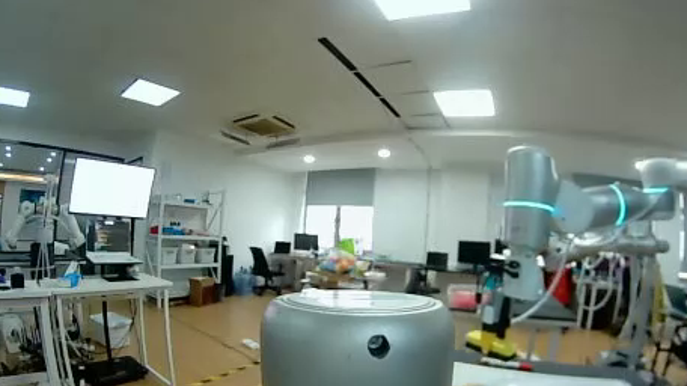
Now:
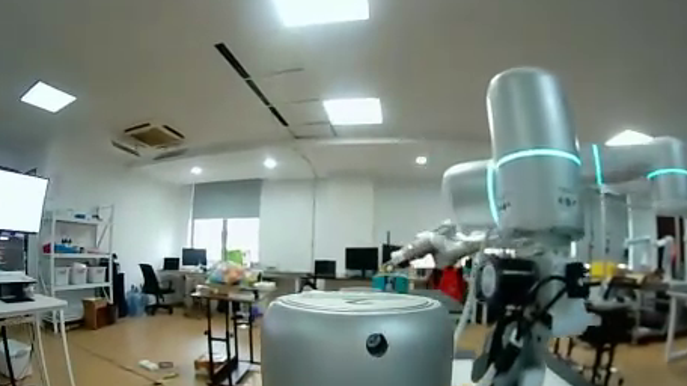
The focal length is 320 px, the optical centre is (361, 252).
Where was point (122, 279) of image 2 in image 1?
[231, 261]
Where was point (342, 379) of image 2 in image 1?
moved
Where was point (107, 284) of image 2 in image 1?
[216, 264]
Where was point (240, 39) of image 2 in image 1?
[342, 33]
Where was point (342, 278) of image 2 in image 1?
[453, 271]
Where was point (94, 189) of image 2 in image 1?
[204, 175]
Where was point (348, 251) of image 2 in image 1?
[461, 244]
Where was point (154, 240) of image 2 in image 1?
[266, 224]
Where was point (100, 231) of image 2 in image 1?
[210, 215]
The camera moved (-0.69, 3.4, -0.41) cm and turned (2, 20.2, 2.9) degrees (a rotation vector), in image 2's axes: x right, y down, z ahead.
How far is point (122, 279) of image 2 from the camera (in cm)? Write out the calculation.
In image 1: (231, 261)
Lens distortion: too large to triangulate
Depth ~ 396.3 cm
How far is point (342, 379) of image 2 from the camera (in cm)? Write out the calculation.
In image 1: it moved, so can't triangulate
Depth ~ 6.6 cm
